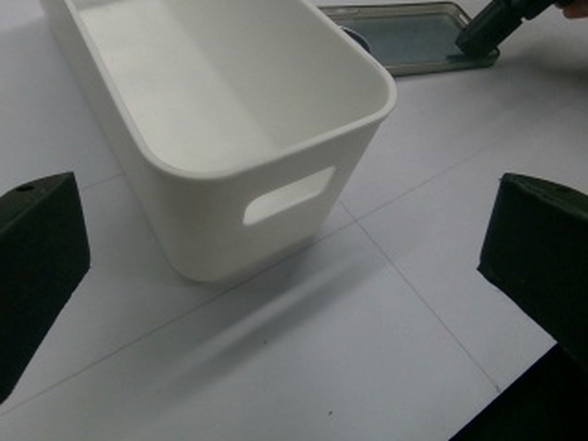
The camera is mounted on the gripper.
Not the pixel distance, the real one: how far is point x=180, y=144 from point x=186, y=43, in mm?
Around 98 millimeters

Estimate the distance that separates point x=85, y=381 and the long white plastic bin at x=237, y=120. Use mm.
Around 171 millimeters

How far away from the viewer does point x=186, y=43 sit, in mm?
Around 286 millimeters

